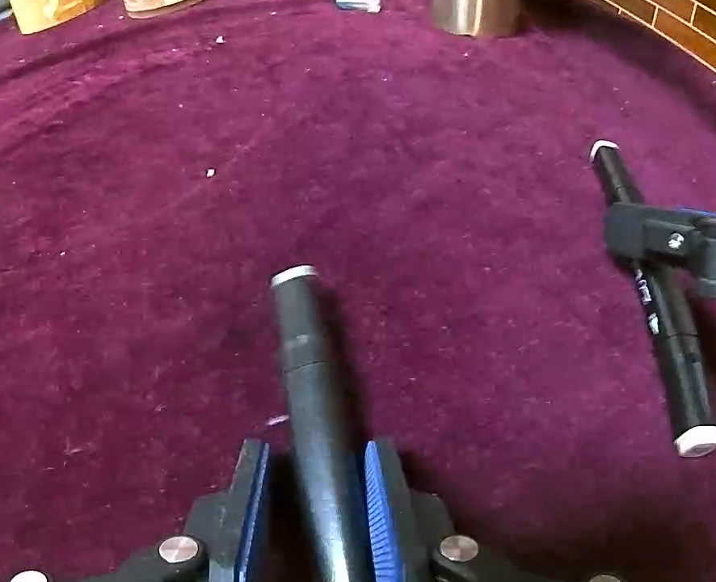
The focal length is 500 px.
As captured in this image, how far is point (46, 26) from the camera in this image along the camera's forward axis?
390 mm

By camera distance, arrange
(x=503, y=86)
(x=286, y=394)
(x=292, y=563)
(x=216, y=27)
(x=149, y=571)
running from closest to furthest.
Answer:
(x=149, y=571)
(x=292, y=563)
(x=286, y=394)
(x=503, y=86)
(x=216, y=27)

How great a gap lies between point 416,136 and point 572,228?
3.26 inches

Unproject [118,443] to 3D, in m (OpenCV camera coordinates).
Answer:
(-0.068, 0.043, 0.125)

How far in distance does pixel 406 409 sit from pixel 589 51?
312mm

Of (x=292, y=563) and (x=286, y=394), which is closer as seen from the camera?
(x=292, y=563)

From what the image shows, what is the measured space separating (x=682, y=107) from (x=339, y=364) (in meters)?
0.30

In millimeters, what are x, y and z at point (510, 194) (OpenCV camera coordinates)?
(63, -40, 195)

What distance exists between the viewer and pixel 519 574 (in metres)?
0.07

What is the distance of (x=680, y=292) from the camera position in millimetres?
144

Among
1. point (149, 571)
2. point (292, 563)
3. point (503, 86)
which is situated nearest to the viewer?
point (149, 571)

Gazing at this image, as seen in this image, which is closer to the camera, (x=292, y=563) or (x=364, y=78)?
(x=292, y=563)

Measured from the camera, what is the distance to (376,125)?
0.740ft

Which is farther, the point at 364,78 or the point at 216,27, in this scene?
the point at 216,27

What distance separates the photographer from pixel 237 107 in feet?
0.79

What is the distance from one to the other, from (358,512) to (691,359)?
0.11m

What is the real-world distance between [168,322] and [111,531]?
0.07 m

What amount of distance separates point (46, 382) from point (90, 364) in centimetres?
1.7

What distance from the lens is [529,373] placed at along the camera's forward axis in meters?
0.14

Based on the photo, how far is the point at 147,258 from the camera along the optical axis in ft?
0.56

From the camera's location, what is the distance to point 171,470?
0.12m

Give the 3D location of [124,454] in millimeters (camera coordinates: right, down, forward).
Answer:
(-65, 46, 123)

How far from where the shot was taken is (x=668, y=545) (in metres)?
0.11
